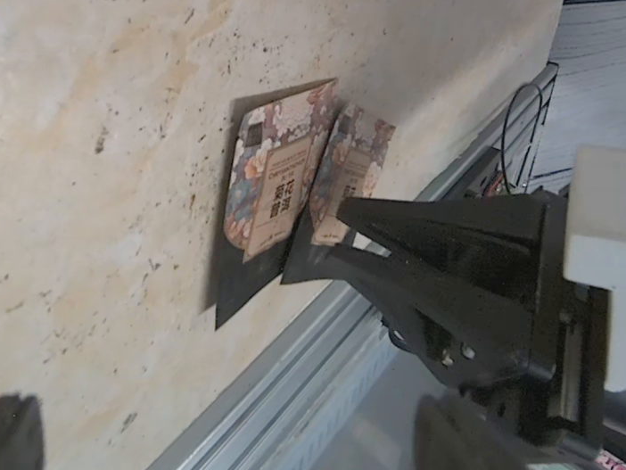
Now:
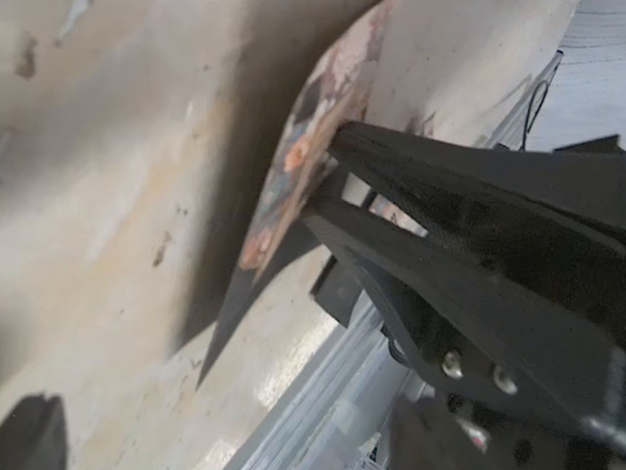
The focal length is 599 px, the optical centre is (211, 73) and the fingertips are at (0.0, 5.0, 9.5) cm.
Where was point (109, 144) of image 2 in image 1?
[42, 40]
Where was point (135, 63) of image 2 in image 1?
out of view
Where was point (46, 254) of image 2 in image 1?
[5, 113]
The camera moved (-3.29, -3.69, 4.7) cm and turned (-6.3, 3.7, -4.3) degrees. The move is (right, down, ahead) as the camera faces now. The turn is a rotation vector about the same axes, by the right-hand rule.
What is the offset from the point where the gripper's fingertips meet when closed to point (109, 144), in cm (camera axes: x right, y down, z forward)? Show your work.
In image 1: (42, 40)
Lens distortion: small
Without the rotation = (42, 40) rotated by (6.3, -3.7, 4.3) degrees = (2, -43)
Disparity in y = -43 - 144 = -187 px
Pixels from centre = -43 - 73 = -116 px
Depth = (focal length * move down - pixels from centre * move ahead) / disparity = (599 * (-3.69) - (-116) * 4.7) / (-187) = (-2210.31 - (-545.2)) / (-187) = -1665.11 / (-187) = 8.9 cm
Right of the camera = (x - centre x) * depth / focal length = (109 - 211) * 8.9 / 599 = -1.5 cm
Down from the camera = (y - centre y) * depth / focal length = (144 - 73) * 8.9 / 599 = 1.1 cm
From the fingertips = (right, down, depth) - fingertips = (-1.5, 1.1, 8.9) - (0.0, 5.0, 9.5) = (-1.5, -3.9, -0.6) cm
Would the fingertips close on that exact spot? no
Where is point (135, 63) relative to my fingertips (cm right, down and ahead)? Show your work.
In image 1: out of view, so can't triangulate
Depth by eye ~ 9.0 cm
Right of the camera = (x - centre x) * depth / focal length = (135 - 211) * 9.0 / 599 = -1.1 cm
Down from the camera = (y - centre y) * depth / focal length = (63 - 73) * 9.0 / 599 = -0.2 cm
From the fingertips = (right, down, depth) - fingertips = (-1.1, -0.2, 9.0) - (0.0, 5.0, 9.5) = (-1.1, -5.2, -0.5) cm
Would the fingertips close on that exact spot? no
